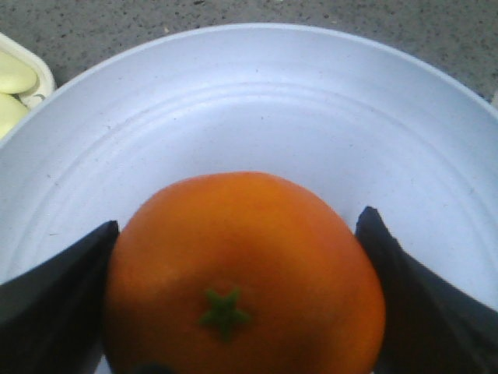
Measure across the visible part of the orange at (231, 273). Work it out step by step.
Physical size ≈ 6.5 cm
Opposite edges: (109, 273), (375, 273)
Size in the image = 375 − 109 = 266 px
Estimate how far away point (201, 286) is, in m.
0.08
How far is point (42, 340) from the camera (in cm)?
7.1
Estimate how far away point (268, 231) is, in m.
0.08
